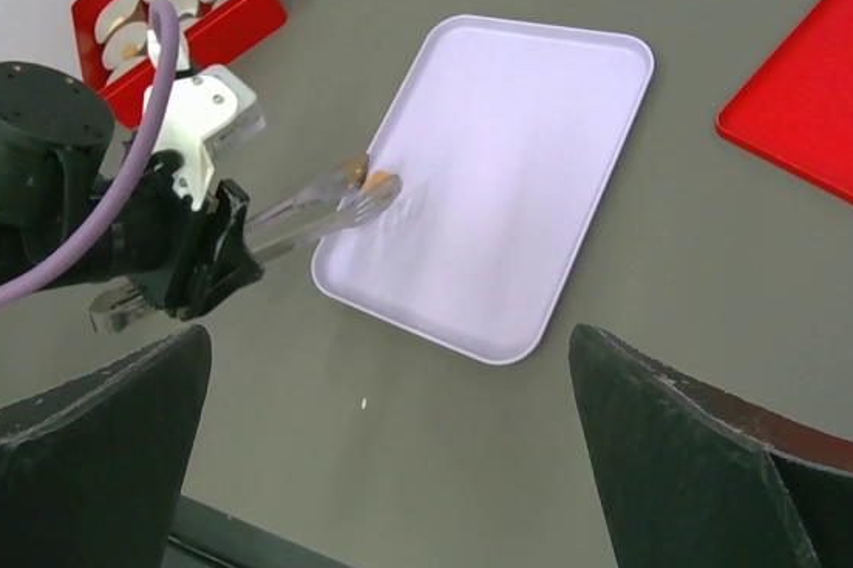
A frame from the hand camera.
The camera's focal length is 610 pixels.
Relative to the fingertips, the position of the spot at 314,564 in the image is lower.
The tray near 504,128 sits 42.6 centimeters from the gripper's fingertips.
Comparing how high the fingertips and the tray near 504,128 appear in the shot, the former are lower.
